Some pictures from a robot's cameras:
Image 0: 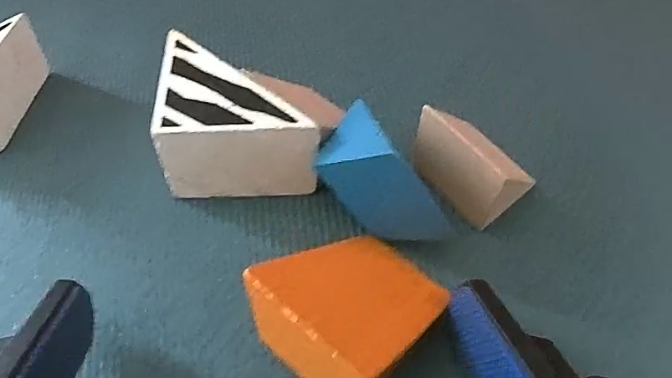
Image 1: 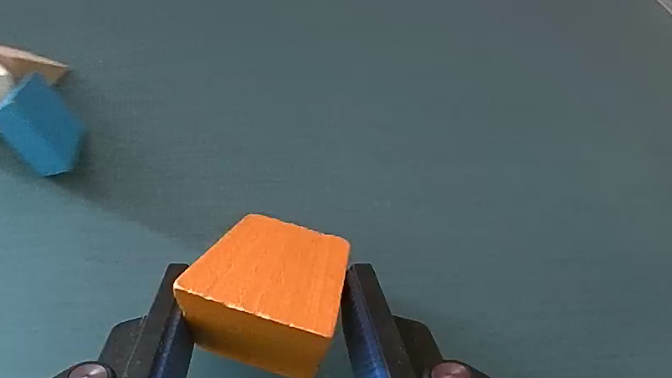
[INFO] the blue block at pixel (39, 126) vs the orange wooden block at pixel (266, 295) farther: blue block
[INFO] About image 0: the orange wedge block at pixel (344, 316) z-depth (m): 0.102
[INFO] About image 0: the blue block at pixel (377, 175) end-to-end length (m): 0.036
